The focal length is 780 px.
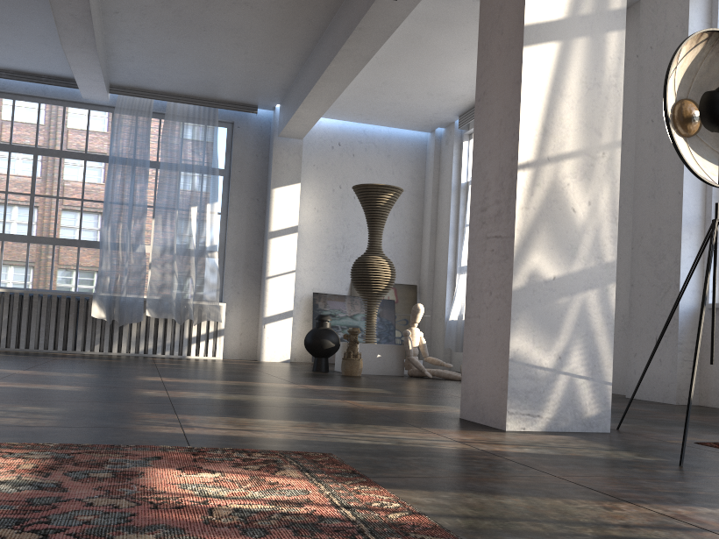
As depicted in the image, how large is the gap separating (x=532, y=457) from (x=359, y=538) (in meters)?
1.48

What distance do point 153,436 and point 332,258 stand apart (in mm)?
9872

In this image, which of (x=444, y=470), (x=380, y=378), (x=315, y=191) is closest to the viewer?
(x=444, y=470)

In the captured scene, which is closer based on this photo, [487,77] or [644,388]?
[487,77]

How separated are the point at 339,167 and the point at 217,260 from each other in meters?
2.63

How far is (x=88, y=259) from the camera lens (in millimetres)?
11718

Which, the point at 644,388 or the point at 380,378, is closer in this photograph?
the point at 644,388

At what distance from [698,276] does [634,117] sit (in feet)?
6.53

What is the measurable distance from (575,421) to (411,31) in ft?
20.5

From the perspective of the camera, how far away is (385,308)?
42.0 ft

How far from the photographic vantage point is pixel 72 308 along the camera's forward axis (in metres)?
11.3

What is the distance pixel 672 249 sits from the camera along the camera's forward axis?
6.63 meters

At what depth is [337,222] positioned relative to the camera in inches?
505

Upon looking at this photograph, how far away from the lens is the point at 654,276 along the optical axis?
683 centimetres

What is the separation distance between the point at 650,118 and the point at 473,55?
306 centimetres

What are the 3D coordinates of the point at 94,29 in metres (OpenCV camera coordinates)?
(-2.76, -2.50, 8.31)

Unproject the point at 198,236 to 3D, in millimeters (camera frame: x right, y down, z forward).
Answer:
(-2440, -501, 11931)

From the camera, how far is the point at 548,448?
10.3 feet

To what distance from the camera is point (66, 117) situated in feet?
38.7

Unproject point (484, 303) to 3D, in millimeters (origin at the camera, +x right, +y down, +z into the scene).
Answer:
(660, 181, 4076)

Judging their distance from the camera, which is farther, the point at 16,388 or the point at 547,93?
the point at 16,388

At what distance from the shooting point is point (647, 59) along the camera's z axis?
723 centimetres

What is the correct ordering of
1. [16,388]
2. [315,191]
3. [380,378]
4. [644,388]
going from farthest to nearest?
[315,191] → [380,378] → [644,388] → [16,388]
